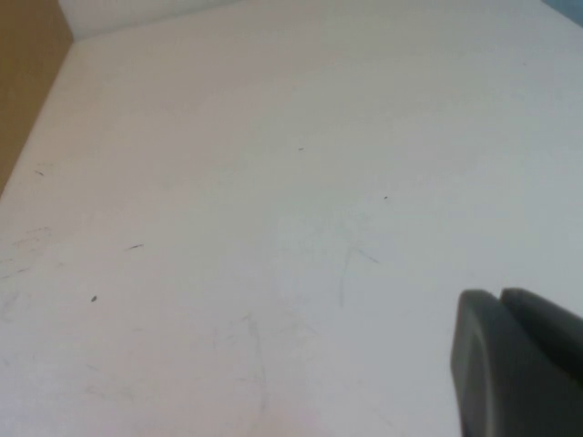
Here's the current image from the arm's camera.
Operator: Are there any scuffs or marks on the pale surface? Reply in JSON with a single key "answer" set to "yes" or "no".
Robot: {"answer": "yes"}
Operator: am i right that the point at column 99, row 151 is further from camera than the point at column 164, row 339
Yes or no?
Robot: Yes.
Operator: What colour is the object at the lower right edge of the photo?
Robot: It is black or very dark grey.
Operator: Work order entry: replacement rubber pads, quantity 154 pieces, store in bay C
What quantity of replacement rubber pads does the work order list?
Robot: The work order lists 154 pieces.
Operator: Compute the depth of the white table at column 273, row 183 in camera coordinates.
Robot: Roughly 40 cm.
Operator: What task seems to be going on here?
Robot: No clear task can be made out, as the photo mostly shows a bare, marked surface with nothing being held.
